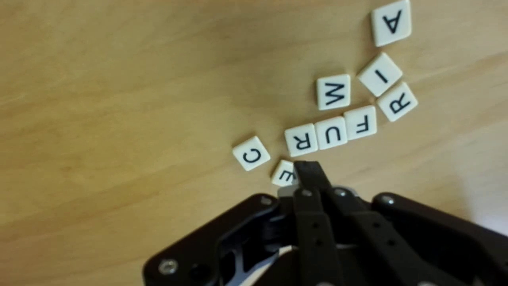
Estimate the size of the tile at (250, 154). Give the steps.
True size: about 1.9 cm
Endpoints: (238, 161), (264, 146)
Apparent size = sqrt((264 - 238)^2 + (161 - 146)^2) = 30 px
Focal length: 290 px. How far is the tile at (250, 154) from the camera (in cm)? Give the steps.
Depth = focal length * true size / apparent size = 290 * 1.9 / 30 = 18.4 cm
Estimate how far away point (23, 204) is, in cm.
19.7
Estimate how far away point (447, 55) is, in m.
0.17
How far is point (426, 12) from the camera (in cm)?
15.2
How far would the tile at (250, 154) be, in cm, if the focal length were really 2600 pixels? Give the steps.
Depth = focal length * true size / apparent size = 2600 * 1.9 / 30 = 164.7 cm
